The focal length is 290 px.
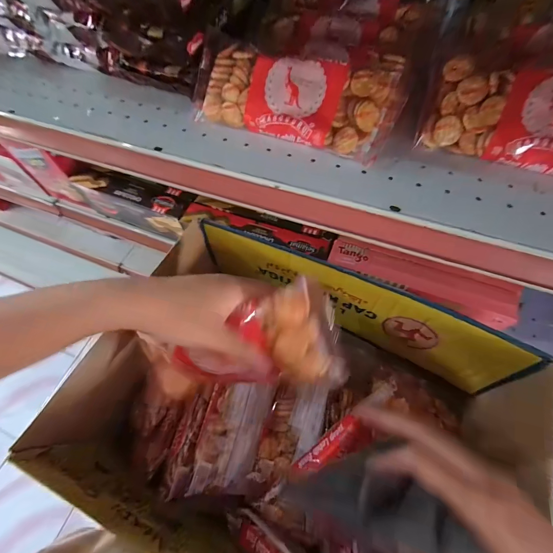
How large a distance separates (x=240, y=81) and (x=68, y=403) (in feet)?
1.161

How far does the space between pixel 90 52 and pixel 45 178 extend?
248mm

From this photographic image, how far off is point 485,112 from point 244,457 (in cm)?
40.5

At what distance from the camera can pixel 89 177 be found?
452mm

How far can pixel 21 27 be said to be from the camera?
357mm

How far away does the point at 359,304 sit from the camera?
0.348m

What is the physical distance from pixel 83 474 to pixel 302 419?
0.223 meters

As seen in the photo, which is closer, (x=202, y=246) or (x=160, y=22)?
(x=160, y=22)

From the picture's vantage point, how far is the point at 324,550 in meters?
0.292

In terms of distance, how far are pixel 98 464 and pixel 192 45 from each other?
0.432 m

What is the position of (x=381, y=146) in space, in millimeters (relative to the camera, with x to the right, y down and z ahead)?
(96, -118, 263)

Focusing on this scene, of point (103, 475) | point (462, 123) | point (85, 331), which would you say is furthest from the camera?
point (103, 475)

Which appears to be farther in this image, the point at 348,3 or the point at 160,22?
the point at 348,3

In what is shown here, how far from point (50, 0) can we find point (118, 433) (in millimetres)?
468

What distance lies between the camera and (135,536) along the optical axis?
0.745ft

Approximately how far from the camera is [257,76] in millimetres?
278

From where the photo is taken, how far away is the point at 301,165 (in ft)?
0.937

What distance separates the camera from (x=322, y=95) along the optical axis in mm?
270

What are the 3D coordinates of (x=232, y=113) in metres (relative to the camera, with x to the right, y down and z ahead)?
(-0.045, -0.167, 0.297)

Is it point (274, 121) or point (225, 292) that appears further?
point (274, 121)

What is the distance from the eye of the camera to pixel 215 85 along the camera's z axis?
297 mm

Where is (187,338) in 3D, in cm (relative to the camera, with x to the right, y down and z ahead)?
(-7.7, 5.3, 25.0)

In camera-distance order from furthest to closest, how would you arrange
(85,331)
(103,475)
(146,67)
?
(146,67) → (103,475) → (85,331)
